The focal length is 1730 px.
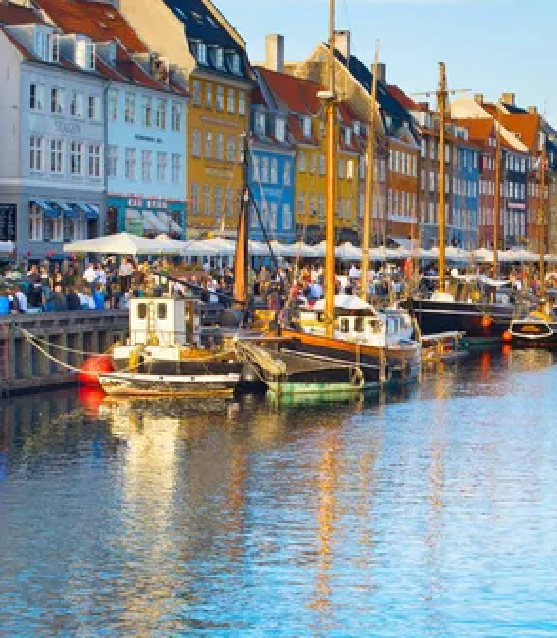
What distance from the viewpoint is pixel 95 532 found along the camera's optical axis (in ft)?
91.9

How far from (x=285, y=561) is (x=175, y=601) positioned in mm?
3240

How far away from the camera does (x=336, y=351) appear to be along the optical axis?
5186cm

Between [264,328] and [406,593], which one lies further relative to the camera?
[264,328]

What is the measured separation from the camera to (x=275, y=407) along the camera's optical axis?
47.8 m

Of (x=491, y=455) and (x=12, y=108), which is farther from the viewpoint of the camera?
(x=12, y=108)

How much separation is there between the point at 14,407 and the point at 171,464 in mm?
11246

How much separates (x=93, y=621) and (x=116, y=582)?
7.83 ft

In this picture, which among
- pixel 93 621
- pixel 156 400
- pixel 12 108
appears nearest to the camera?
pixel 93 621

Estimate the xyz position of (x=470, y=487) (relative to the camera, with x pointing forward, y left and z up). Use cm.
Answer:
(3388, -377, -330)

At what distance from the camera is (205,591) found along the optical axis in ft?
77.4

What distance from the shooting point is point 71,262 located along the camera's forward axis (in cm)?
6434

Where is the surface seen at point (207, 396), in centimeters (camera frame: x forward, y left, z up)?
(4890, 201, -220)

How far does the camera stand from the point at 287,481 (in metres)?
34.0

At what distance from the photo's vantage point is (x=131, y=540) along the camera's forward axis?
89.9 ft

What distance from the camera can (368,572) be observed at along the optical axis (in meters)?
25.2

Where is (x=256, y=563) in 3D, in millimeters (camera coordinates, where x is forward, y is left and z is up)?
(25681, 324, -3642)

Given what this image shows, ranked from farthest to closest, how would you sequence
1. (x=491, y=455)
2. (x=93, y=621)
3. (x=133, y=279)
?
1. (x=133, y=279)
2. (x=491, y=455)
3. (x=93, y=621)

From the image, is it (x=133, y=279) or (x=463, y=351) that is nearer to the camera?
(x=133, y=279)

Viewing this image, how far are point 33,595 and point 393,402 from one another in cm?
2903

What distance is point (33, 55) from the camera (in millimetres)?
75715

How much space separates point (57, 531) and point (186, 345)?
70.3 feet

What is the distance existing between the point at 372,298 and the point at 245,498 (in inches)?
1452
